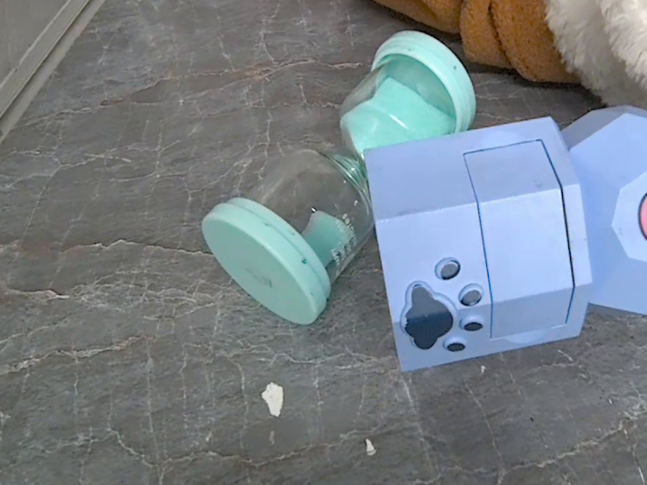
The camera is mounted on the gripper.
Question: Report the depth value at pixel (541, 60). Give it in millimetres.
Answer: 216 millimetres

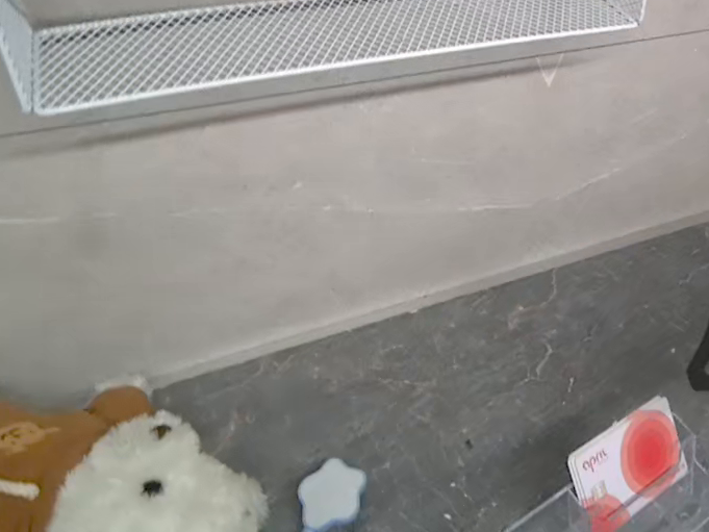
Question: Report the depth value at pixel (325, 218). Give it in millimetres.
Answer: 690 millimetres

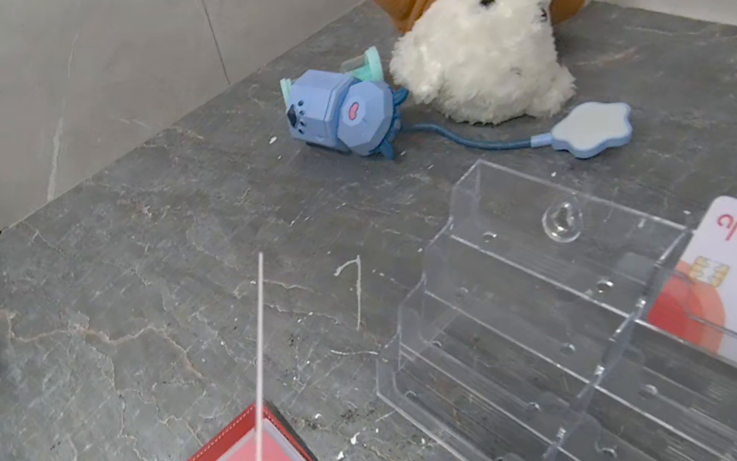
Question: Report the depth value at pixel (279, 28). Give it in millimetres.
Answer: 778 millimetres

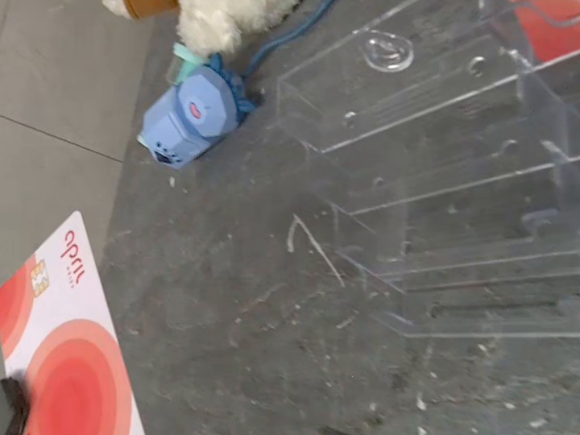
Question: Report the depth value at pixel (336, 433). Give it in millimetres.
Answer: 318 millimetres

